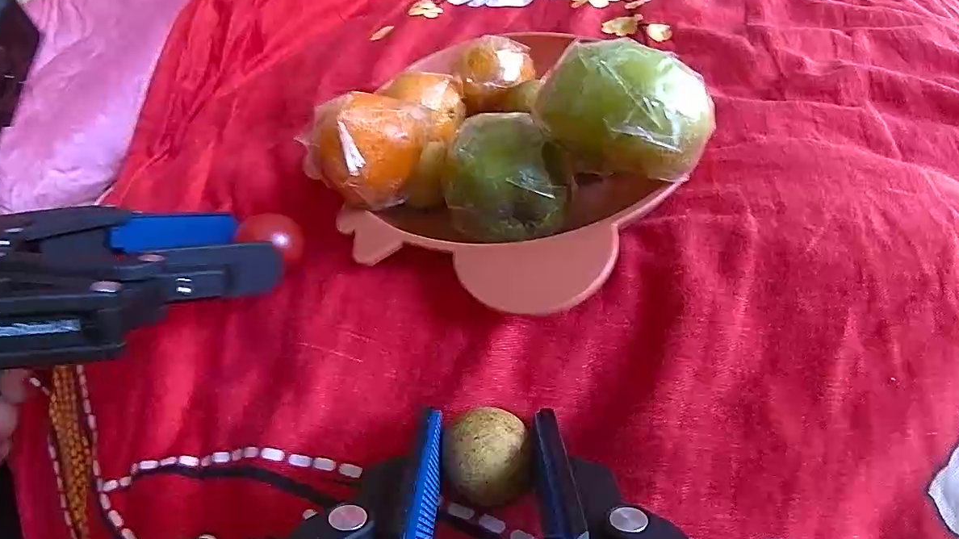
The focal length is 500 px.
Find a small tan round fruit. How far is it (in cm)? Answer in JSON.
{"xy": [484, 449], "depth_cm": 11.0}
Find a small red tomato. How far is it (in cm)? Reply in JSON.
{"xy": [260, 227], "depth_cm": 18.2}
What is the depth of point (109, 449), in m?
0.150
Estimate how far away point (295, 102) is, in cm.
26.6
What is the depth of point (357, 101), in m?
0.158
